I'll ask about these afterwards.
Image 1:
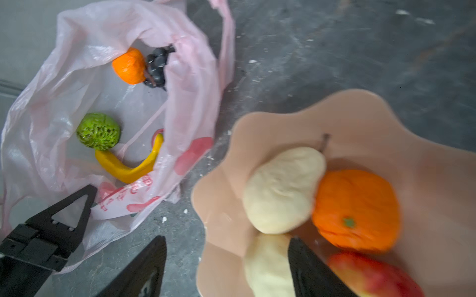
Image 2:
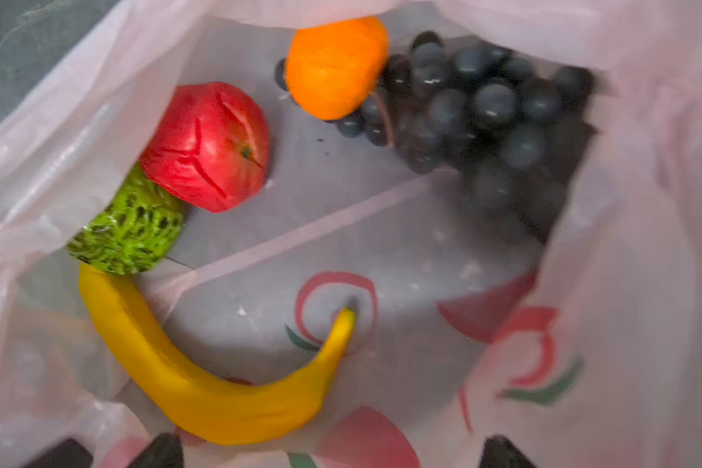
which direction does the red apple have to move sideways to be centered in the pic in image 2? Right
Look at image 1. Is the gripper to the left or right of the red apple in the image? Left
